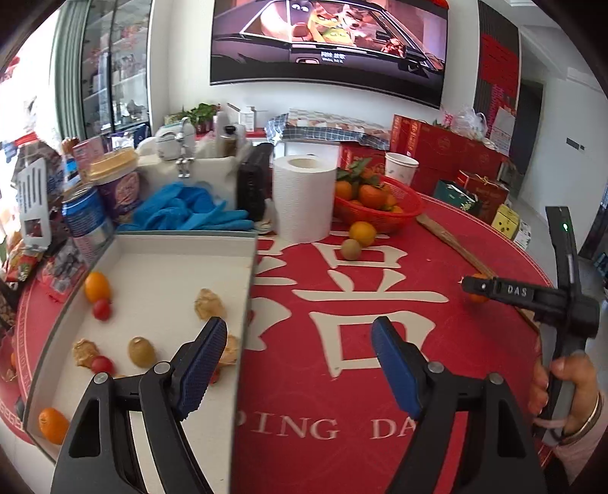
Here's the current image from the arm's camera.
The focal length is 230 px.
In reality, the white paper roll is 75 mm wide.
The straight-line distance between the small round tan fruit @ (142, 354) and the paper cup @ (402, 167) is 497 mm.
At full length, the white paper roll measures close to 119 mm.
